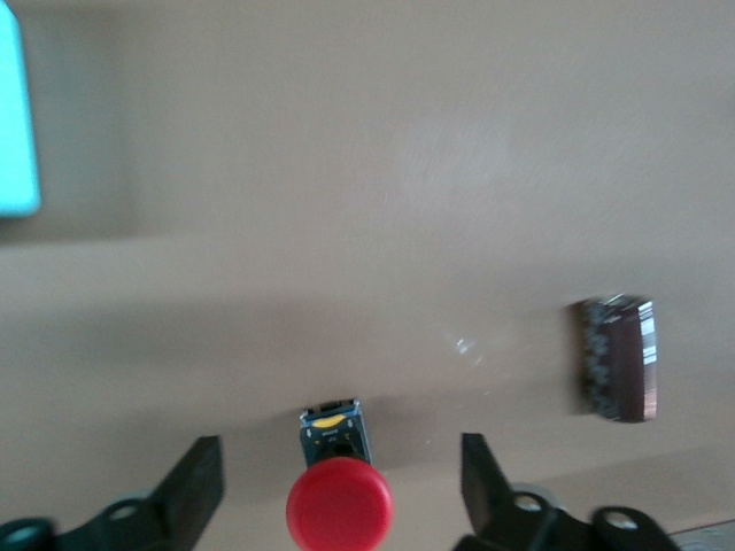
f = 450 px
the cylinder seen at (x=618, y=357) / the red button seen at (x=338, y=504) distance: 15.8 cm
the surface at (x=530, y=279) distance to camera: 23.6 cm
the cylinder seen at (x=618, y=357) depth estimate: 22.3 cm
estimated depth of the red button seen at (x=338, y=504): 15.5 cm
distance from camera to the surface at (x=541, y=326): 23.9 cm
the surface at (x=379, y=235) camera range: 22.5 cm
